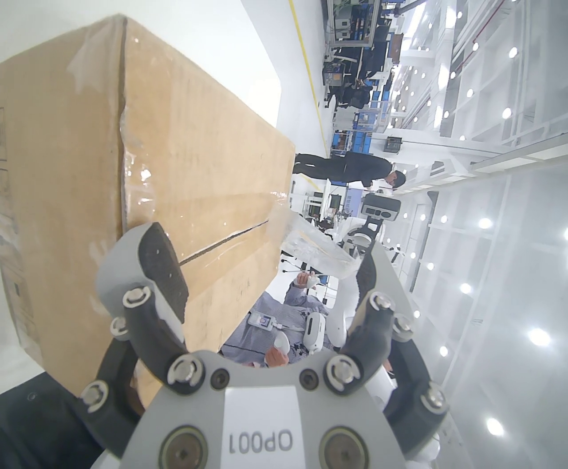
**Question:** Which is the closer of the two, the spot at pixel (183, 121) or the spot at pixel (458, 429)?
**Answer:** The spot at pixel (183, 121)

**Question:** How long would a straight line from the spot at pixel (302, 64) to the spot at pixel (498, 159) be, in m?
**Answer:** 4.97 m

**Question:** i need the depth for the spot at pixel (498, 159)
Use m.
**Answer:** 4.41 m

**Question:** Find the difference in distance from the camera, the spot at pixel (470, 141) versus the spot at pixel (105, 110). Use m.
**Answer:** 4.93 m

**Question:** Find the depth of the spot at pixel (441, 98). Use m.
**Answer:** 5.56 m

